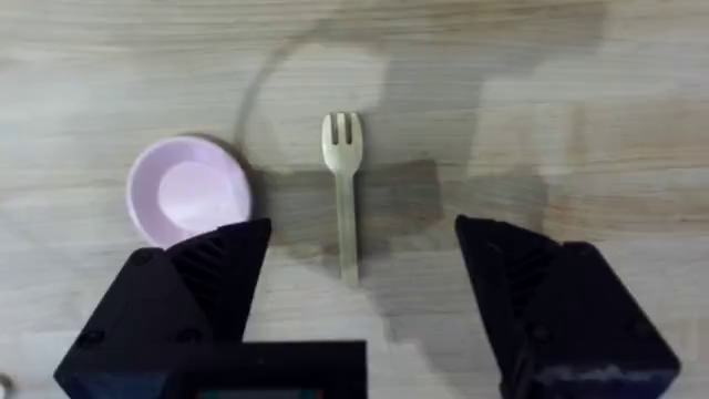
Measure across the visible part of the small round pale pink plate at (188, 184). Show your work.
Real size ≈ 7.7 cm
Opposite edges: (127, 206), (240, 167)
Size in the image = √((240 − 127)² + (206 − 167)²) = 120 px
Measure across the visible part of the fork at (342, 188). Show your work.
Real size ≈ 10.9 cm
Opposite edges: (342, 113), (342, 280)
Size in the image = 280 − 113 = 167 px
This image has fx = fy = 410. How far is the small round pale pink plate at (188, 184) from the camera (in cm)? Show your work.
Distance = focal length × real size / size in the image = 410 × 7.7 / 120 = 26.3 cm
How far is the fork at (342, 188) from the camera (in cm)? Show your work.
Distance = focal length × real size / size in the image = 410 × 10.9 / 167 = 26.8 cm
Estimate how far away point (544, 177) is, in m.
0.253
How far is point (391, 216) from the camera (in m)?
0.261
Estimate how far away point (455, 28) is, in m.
0.237
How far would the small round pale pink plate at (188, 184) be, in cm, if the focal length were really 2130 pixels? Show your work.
Distance = focal length × real size / size in the image = 2130 × 7.7 / 120 = 136.7 cm
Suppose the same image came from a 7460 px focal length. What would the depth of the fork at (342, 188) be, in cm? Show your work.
Distance = focal length × real size / size in the image = 7460 × 10.9 / 167 = 486.9 cm
